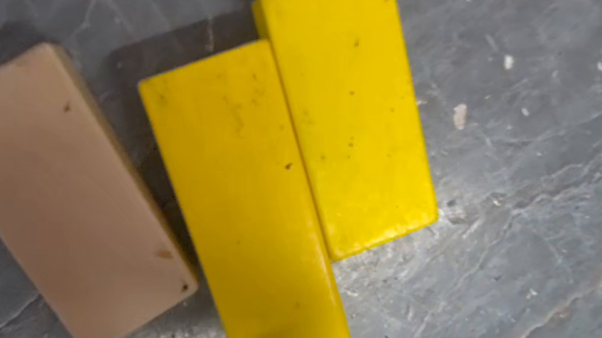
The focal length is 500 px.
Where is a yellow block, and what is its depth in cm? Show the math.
Position in the image: (218, 112)
Endpoints: (201, 263), (318, 222)
Size in pixels = √((318 − 201)² + (263 − 222)²) = 124 px
Actual size ≈ 2.8 cm
Depth = focal length × actual size / size in pixels = 500 × 2.8 / 124 = 11.3 cm
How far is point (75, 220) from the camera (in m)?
0.104
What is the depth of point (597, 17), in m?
0.136
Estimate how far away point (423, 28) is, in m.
0.126
